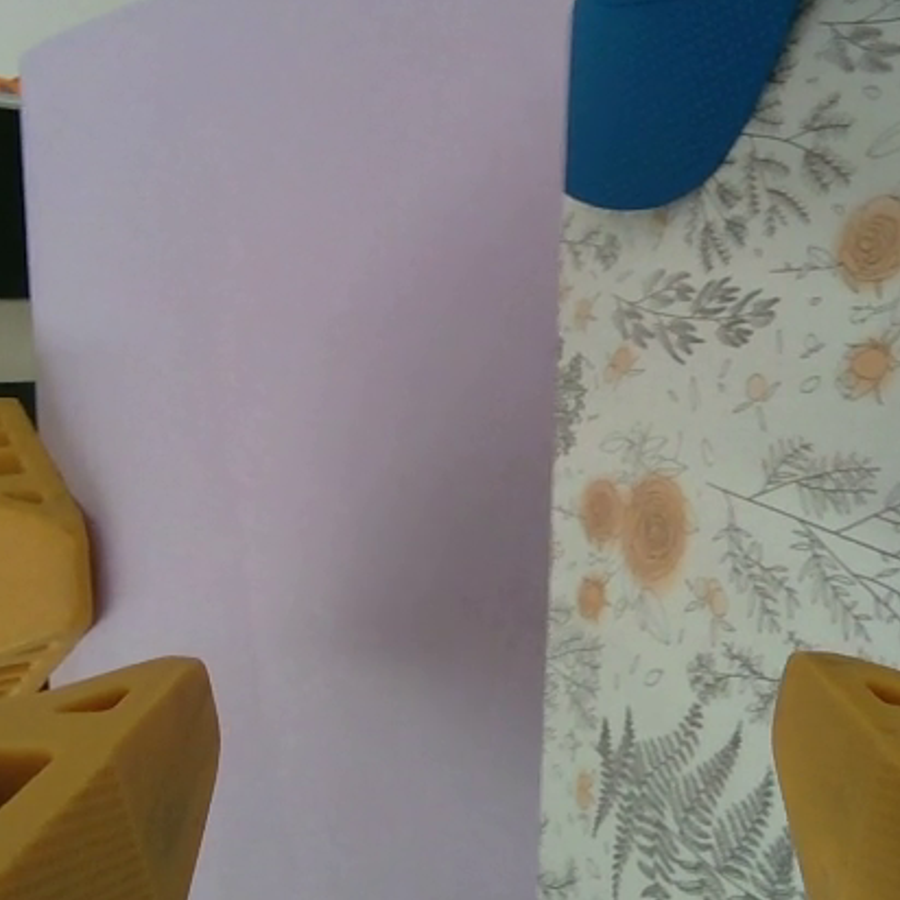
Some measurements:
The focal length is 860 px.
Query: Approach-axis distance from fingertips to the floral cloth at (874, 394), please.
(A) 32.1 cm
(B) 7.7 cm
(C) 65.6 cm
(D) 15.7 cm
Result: D
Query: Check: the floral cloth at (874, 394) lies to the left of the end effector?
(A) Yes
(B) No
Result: B
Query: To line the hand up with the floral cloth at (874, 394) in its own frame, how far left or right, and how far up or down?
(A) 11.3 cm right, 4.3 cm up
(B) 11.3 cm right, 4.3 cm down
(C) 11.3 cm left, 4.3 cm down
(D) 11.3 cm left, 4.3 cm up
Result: B
